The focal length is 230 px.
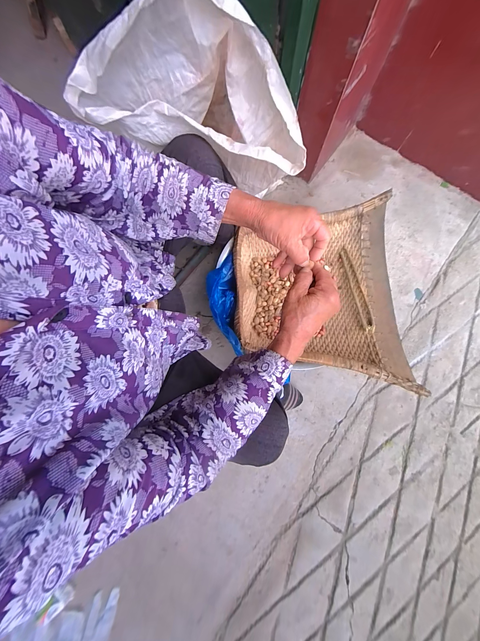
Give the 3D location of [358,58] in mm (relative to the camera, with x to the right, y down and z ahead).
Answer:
(275, -607, 523)

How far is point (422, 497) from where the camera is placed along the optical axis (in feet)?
2.430

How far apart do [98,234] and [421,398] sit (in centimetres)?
101.2

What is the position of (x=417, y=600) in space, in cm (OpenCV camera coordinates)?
(55.9, 88.2, 71.0)

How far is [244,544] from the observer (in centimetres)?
66.8

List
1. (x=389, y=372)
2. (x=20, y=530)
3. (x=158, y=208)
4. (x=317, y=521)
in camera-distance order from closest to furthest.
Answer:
1. (x=20, y=530)
2. (x=158, y=208)
3. (x=389, y=372)
4. (x=317, y=521)

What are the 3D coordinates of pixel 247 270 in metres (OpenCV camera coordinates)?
(0.024, -0.154, 0.690)

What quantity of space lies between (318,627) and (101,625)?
24.06 inches

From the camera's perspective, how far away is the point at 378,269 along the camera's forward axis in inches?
25.23

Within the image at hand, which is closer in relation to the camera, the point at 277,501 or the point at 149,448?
the point at 149,448

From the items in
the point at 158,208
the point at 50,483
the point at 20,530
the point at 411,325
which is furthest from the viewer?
the point at 411,325

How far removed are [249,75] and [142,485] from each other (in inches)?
23.62

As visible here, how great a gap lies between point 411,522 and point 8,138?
3.938 feet

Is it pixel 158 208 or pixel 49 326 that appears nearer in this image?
pixel 49 326

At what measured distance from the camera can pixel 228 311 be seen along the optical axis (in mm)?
609

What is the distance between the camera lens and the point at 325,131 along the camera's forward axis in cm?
67.6

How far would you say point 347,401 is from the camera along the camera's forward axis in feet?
2.392

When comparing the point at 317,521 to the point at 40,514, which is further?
the point at 317,521

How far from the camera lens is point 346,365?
1.728 feet

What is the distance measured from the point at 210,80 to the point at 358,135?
2.683ft

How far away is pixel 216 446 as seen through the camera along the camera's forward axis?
0.866ft

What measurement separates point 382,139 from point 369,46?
0.445m

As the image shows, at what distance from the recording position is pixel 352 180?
2.877 feet
